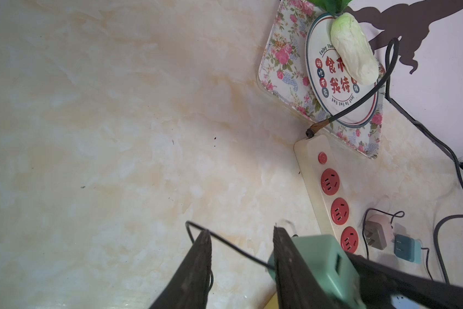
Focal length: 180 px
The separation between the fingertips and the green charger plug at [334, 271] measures 0.053 m.
